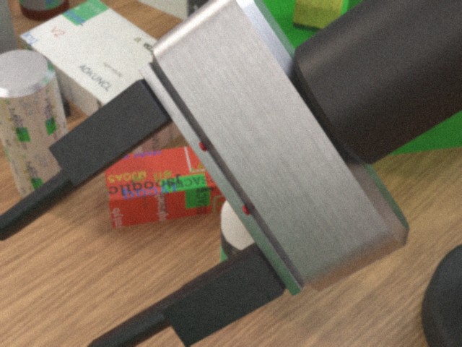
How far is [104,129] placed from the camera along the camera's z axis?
306 millimetres

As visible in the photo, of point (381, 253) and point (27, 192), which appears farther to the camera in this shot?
point (27, 192)

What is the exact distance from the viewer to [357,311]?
0.53 metres

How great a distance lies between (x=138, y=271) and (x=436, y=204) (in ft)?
0.88

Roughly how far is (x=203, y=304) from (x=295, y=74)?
113 mm

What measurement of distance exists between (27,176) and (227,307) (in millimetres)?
307

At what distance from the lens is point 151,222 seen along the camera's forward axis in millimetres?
583

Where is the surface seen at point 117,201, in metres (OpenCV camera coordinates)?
(-0.092, 0.023, 0.553)

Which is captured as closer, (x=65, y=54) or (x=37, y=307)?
(x=37, y=307)

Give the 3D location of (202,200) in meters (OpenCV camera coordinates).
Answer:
(-0.024, 0.023, 0.576)

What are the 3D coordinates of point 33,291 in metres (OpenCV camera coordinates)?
(-0.156, 0.093, 0.538)

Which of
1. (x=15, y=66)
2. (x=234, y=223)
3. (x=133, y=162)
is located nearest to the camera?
(x=234, y=223)

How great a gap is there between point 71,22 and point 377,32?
1.647ft

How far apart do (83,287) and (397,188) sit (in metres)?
0.29

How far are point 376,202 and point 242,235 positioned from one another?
0.659ft

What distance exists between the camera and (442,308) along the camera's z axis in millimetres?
498

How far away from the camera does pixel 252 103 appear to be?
287 millimetres

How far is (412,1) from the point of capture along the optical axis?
0.25 metres

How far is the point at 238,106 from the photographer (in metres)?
0.29

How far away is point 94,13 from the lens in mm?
708

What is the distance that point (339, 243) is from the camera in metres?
0.29

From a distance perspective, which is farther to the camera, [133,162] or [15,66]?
[133,162]

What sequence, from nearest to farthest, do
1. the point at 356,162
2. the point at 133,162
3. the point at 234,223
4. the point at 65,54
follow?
the point at 356,162 → the point at 234,223 → the point at 133,162 → the point at 65,54
